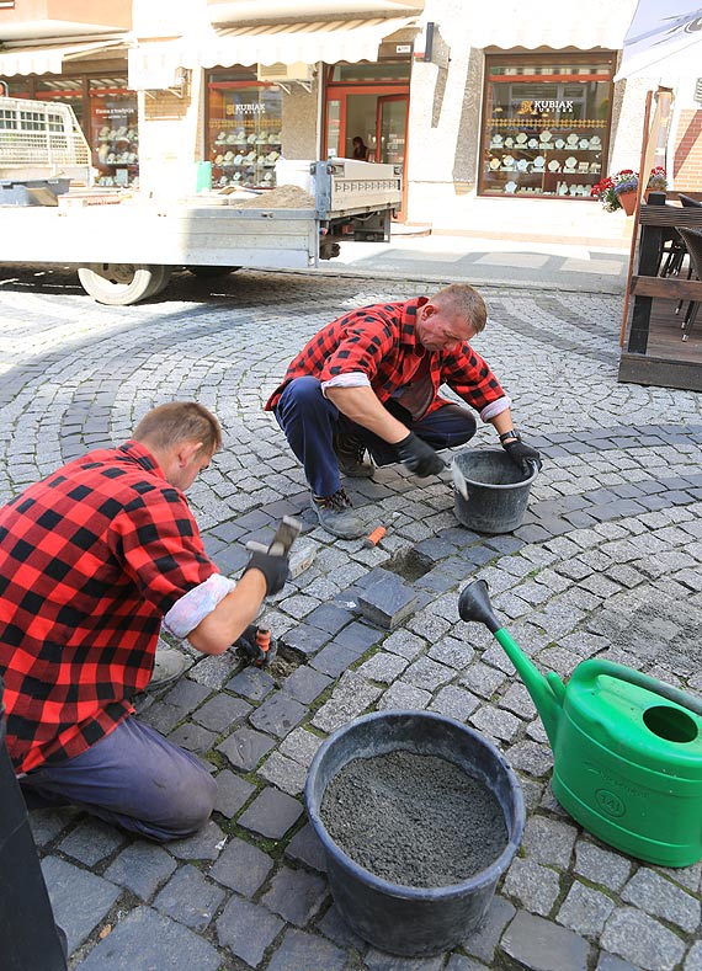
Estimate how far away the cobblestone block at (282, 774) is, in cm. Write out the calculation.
Endpoints: (260, 767), (302, 791)
Physical size ≈ 15.1 cm
Apparent size = √((302 - 260)² + (791 - 767)²) = 48 px
Focal length ≈ 820 px
Distance = focal length × physical size / apparent size = 820 × 15.1 / 48 = 258.0 cm
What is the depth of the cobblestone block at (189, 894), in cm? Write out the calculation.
Endpoints: (168, 882), (213, 917)
Physical size ≈ 14.8 cm
Apparent size = √((213 - 168)² + (917 - 882)²) = 57 px
Distance = focal length × physical size / apparent size = 820 × 14.8 / 57 = 212.9 cm
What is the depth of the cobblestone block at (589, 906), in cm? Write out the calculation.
Endpoints: (565, 899), (607, 920)
Physical size ≈ 12.1 cm
Apparent size = √((607 - 565)² + (920 - 899)²) = 47 px
Distance = focal length × physical size / apparent size = 820 × 12.1 / 47 = 211.1 cm
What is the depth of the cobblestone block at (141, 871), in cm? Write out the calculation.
Endpoints: (162, 847), (130, 892)
Physical size ≈ 14.8 cm
Apparent size = √((162 - 130)² + (892 - 847)²) = 55 px
Distance = focal length × physical size / apparent size = 820 × 14.8 / 55 = 220.7 cm
